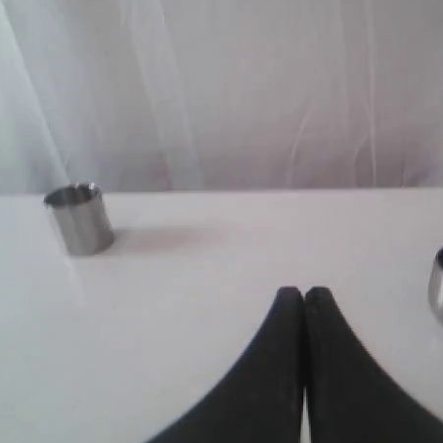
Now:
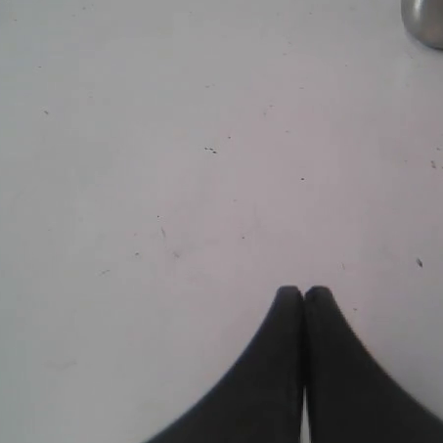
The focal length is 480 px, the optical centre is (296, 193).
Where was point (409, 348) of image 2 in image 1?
out of view
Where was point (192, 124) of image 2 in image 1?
hidden
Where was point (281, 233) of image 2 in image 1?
out of view
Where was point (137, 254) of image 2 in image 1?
out of view
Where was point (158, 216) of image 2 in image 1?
out of view
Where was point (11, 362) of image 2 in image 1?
out of view
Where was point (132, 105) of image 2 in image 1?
hidden
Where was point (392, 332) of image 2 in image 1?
out of view
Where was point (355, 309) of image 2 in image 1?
out of view
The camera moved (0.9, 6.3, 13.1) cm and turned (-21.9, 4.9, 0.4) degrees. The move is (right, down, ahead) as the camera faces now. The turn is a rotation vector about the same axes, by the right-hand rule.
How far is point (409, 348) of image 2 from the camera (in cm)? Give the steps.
Same point in image 1: out of view, so can't triangulate
Depth by eye ≈ 23.8 cm
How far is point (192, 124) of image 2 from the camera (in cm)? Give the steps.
Same point in image 1: hidden, so can't triangulate
Depth by eye ≈ 33.8 cm
